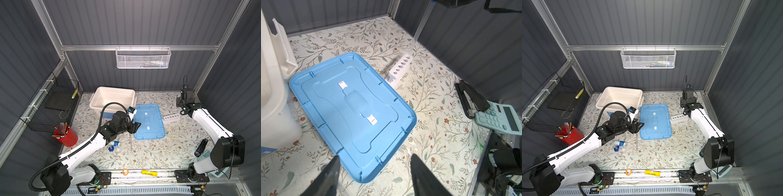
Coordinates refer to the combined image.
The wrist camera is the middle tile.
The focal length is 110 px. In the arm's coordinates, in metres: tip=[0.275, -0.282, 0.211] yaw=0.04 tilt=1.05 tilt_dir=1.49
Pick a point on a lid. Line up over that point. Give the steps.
Lid: at (337, 110)
Going straight down, the gripper lands at: (356, 170)
Offset right in the image ~ -0.065 m
Offset up in the image ~ 0.132 m
Image right, in the arm's axes = (cos(yaw), sin(yaw)) = (cos(0.04), sin(0.04)) = (0.999, 0.040)
Image up, in the arm's axes = (-sin(yaw), cos(yaw)) = (-0.040, 0.999)
Move = offset right * image right + offset up * image up = -0.065 * (0.999, 0.040) + 0.132 * (-0.040, 0.999) = (-0.070, 0.129) m
New position = tip + move = (0.275, -0.282) + (-0.070, 0.129) = (0.205, -0.153) m
Length of the move = sqrt((-0.070)**2 + 0.129**2) = 0.147 m
Already lined up (within 0.02 m)? 0.147 >= 0.02, so no
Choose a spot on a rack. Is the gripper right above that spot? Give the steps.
Rack: at (401, 67)
Going straight down, the gripper lands at: (356, 170)
Offset right in the image ~ 0.134 m
Offset up in the image ~ 0.293 m
Image right, in the arm's axes = (cos(yaw), sin(yaw)) = (cos(0.04), sin(0.04)) = (0.999, 0.040)
Image up, in the arm's axes = (-sin(yaw), cos(yaw)) = (-0.040, 0.999)
Move = offset right * image right + offset up * image up = 0.134 * (0.999, 0.040) + 0.293 * (-0.040, 0.999) = (0.122, 0.298) m
New position = tip + move = (0.275, -0.282) + (0.122, 0.298) = (0.397, 0.016) m
Length of the move = sqrt(0.122**2 + 0.298**2) = 0.322 m
Lined up (within 0.02 m)? 0.322 >= 0.02, so no
